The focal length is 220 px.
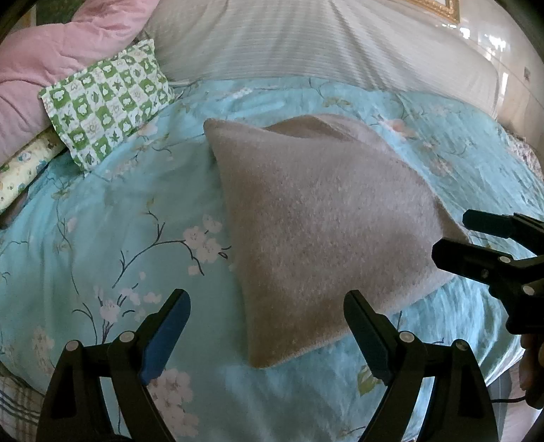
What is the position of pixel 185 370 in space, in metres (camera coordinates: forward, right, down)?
(0.132, -0.067, 0.117)

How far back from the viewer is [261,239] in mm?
167

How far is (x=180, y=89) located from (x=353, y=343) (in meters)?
0.653

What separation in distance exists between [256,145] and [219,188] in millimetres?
72

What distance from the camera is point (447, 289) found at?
164 mm

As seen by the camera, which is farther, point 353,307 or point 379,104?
point 379,104

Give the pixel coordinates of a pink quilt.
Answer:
(41, 65)

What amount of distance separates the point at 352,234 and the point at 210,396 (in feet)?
0.558

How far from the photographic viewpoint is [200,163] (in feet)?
0.985

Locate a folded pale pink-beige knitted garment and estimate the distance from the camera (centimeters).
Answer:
(316, 221), 17.1 centimeters

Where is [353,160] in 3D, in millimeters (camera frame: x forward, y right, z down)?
(211, 86, -64)

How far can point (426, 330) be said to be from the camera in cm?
14.2

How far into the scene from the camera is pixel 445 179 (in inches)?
11.14

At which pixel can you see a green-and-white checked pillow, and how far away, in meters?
(108, 100), 0.292 meters

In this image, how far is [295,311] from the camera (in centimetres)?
13.5

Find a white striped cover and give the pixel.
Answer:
(306, 41)

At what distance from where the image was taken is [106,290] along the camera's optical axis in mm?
167

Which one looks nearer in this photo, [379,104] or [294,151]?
[294,151]

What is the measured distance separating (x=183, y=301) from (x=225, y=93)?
51.0 centimetres

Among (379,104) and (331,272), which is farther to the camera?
(379,104)

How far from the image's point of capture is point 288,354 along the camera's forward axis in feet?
0.396

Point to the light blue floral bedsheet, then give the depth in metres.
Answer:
(129,214), 0.238 metres
